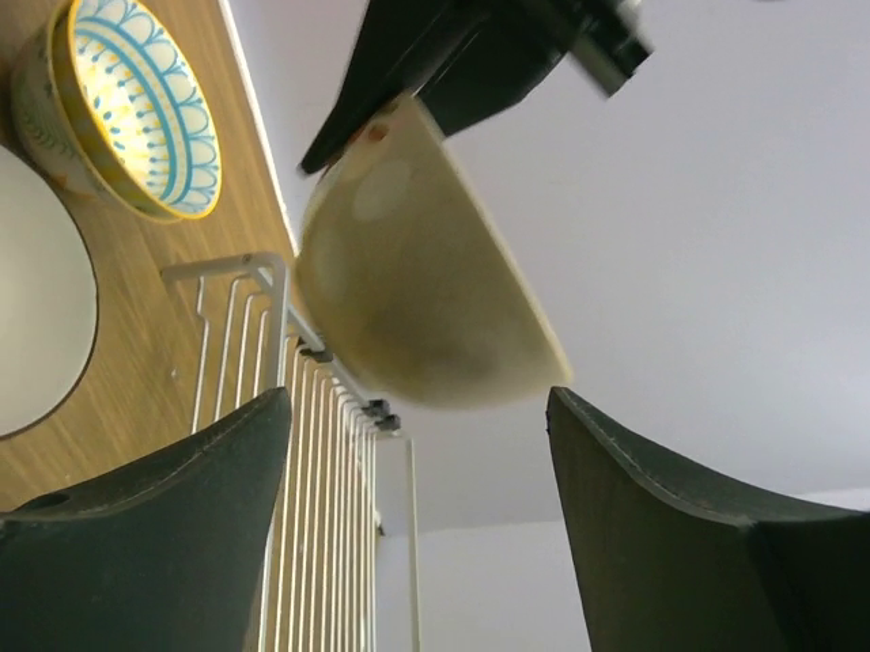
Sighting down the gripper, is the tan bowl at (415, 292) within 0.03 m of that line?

yes

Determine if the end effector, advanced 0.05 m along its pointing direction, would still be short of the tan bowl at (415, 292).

no

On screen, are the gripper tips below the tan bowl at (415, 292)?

yes

